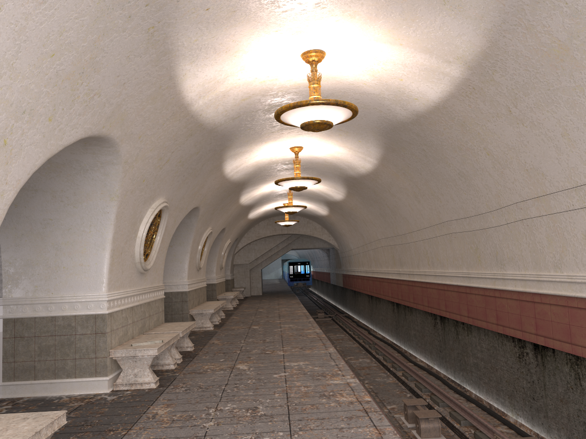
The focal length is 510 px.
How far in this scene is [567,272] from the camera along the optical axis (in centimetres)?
597

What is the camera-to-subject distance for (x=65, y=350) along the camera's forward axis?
6.35 m

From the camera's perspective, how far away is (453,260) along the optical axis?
9.70m

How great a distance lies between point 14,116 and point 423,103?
16.7 feet

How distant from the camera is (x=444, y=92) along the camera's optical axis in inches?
249

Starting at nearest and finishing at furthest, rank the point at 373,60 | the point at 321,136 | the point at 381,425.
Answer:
the point at 381,425 < the point at 373,60 < the point at 321,136

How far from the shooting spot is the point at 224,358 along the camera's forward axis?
27.6 feet

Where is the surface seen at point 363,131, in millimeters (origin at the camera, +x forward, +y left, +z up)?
(9060, -1251, 1578)

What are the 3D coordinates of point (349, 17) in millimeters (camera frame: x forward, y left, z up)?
(5244, -588, 2090)

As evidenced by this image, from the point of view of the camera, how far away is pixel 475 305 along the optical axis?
880 centimetres

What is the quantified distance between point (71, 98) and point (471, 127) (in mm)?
4837

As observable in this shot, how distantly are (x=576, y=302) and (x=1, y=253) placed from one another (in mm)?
6978

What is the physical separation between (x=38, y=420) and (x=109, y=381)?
3123 millimetres

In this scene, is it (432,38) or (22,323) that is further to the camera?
(22,323)

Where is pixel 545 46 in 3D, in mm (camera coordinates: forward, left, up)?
(4515, -2248, 1540)

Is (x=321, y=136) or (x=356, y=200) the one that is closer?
(x=321, y=136)

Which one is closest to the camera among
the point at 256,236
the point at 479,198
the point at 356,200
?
the point at 479,198

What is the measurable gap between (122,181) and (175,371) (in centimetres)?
301

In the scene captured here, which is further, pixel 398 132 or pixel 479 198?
pixel 398 132

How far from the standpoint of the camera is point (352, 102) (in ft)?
25.6

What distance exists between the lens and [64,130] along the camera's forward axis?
427 cm

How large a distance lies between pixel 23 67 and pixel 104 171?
261cm

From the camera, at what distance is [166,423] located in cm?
491
